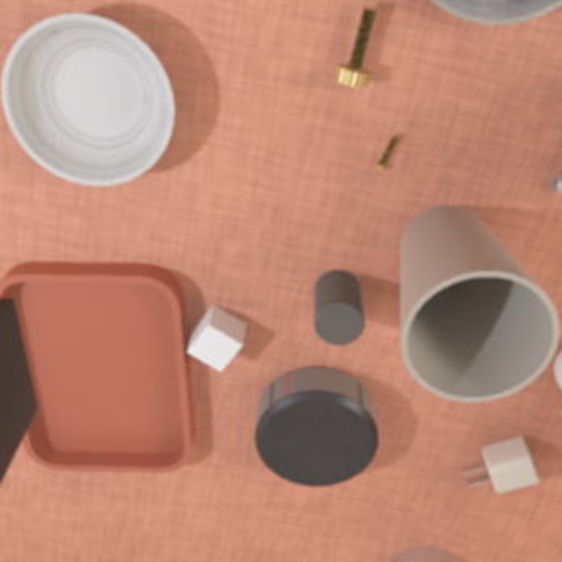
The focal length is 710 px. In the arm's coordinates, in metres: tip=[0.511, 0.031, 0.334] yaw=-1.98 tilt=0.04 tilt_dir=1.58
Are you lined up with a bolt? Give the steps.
Bolt: pixel (357, 55)
Going straight down, the gripper lands at: (324, 30)
Offset right in the picture ≈ 0.017 m
Offset up in the picture ≈ -0.012 m
Picture right, in the arm's axes = (cos(yaw), sin(yaw)) = (cos(-1.98), sin(-1.98)) = (-0.398, -0.917)
Picture up, in the arm's axes = (-sin(yaw), cos(yaw)) = (0.917, -0.398)
Move = offset right × picture right + offset up × picture up = 0.017 × (-0.398, -0.917) + (-0.012) × (0.917, -0.398) = (-0.018, -0.011) m
Goal = tip + move = (0.511, 0.031) + (-0.018, -0.011) = (0.493, 0.020) m
Length of the move = √((-0.018)² + (-0.011)²) = 0.021 m
Lined up (within 0.02 m)? 0.021 ≥ 0.02, so no
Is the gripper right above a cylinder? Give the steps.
Cylinder: pixel (338, 307)
Going straight down, the gripper lands at: (324, 30)
Offset right in the picture ≈ 0.008 m
Offset up in the picture ≈ -0.151 m
Picture right, in the arm's axes = (cos(yaw), sin(yaw)) = (cos(-1.98), sin(-1.98)) = (-0.398, -0.917)
Picture up, in the arm's axes = (-sin(yaw), cos(yaw)) = (0.917, -0.398)
Move = offset right × picture right + offset up × picture up = 0.008 × (-0.398, -0.917) + (-0.151) × (0.917, -0.398) = (-0.142, 0.053) m
Goal = tip + move = (0.511, 0.031) + (-0.142, 0.053) = (0.369, 0.084) m
Length of the move = √((-0.142)² + 0.053²) = 0.152 m
Lined up (within 0.02 m)? 0.152 ≥ 0.02, so no
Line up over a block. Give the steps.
Block: pixel (217, 338)
Going straight down, the gripper lands at: (324, 30)
Offset right in the picture ≈ -0.068 m
Offset up in the picture ≈ -0.184 m
Picture right, in the arm's axes = (cos(yaw), sin(yaw)) = (cos(-1.98), sin(-1.98)) = (-0.398, -0.917)
Picture up, in the arm's axes = (-sin(yaw), cos(yaw)) = (0.917, -0.398)
Move = offset right × picture right + offset up × picture up = -0.068 × (-0.398, -0.917) + (-0.184) × (0.917, -0.398) = (-0.142, 0.136) m
Goal = tip + move = (0.511, 0.031) + (-0.142, 0.136) = (0.369, 0.167) m
Length of the move = √((-0.142)² + 0.136²) = 0.197 m
Lined up already (within 0.02 m)? 0.197 ≥ 0.02, so no
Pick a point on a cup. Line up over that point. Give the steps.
Cup: pixel (472, 315)
Going straight down, the gripper lands at: (324, 30)
Offset right in the picture ≈ 0.088 m
Offset up in the picture ≈ -0.157 m
Picture right, in the arm's axes = (cos(yaw), sin(yaw)) = (cos(-1.98), sin(-1.98)) = (-0.398, -0.917)
Picture up, in the arm's axes = (-sin(yaw), cos(yaw)) = (0.917, -0.398)
Move = offset right × picture right + offset up × picture up = 0.088 × (-0.398, -0.917) + (-0.157) × (0.917, -0.398) = (-0.179, -0.018) m
Goal = tip + move = (0.511, 0.031) + (-0.179, -0.018) = (0.332, 0.013) m
Length of the move = √((-0.179)² + (-0.018)²) = 0.180 m
Lined up already (within 0.02 m)? 0.180 ≥ 0.02, so no
